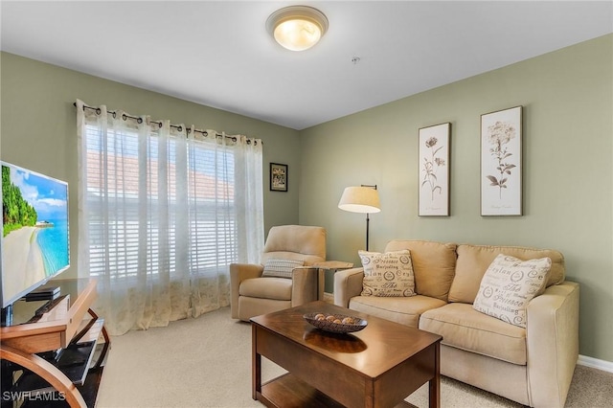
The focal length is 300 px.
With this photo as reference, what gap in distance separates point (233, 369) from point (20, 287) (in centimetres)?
138

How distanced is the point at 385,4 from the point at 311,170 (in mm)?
2711

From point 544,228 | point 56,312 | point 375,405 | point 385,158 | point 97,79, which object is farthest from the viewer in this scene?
point 385,158

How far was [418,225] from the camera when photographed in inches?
127

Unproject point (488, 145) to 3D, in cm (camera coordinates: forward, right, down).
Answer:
(271, 163, -53)

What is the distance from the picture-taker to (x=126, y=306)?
292 cm

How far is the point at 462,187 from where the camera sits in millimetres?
2898

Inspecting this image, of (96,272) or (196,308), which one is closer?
(96,272)

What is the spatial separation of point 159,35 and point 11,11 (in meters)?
0.86

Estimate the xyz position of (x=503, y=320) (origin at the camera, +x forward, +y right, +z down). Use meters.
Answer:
(1.89, 1.23, 0.73)

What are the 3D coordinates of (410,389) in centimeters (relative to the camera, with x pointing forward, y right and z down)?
(142, 49, 87)

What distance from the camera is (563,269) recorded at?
7.18 feet

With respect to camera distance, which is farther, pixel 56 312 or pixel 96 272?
pixel 96 272

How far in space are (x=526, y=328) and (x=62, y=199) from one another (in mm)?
3092

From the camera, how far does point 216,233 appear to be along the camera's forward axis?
11.8 ft

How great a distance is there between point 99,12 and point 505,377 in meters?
3.37

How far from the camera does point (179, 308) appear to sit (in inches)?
128

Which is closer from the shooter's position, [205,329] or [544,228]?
[544,228]

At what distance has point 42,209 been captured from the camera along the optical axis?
174 cm

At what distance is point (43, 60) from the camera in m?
2.57

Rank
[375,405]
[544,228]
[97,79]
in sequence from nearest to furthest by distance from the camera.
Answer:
[375,405] → [544,228] → [97,79]

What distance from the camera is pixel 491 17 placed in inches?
78.6

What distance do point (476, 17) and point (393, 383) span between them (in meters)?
2.25
